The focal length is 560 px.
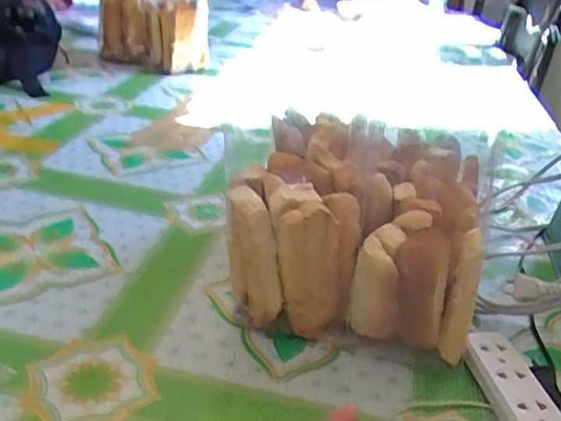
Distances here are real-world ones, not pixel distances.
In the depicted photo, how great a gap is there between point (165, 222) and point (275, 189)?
247mm

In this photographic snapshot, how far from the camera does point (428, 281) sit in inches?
17.90

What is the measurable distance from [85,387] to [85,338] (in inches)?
2.43

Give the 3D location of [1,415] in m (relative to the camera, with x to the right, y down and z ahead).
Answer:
(-0.208, 0.153, 0.420)

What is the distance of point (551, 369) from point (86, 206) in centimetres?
53.9

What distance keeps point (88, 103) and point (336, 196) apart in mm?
635

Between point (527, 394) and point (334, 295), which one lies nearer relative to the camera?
point (527, 394)

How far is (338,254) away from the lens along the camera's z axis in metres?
0.48

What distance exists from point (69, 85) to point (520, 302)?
0.88m

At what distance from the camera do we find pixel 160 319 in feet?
1.78

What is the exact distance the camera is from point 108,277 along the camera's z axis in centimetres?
58.2

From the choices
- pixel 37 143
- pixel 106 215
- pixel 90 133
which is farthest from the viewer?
pixel 90 133

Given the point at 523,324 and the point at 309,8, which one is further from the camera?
the point at 309,8

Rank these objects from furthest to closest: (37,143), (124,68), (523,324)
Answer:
(124,68), (37,143), (523,324)

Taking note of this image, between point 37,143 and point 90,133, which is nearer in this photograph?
point 37,143

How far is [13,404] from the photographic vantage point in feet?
1.41

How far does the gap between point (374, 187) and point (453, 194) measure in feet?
0.23

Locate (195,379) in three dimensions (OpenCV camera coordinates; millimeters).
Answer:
(-71, 142, 476)

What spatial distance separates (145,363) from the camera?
1.593 feet

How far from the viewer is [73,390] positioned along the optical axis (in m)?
0.45

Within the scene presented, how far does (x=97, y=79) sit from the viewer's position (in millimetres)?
1054

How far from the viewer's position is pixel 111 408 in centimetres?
43.8

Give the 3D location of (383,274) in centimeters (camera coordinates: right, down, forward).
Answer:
(8.5, 5.3, 46.7)
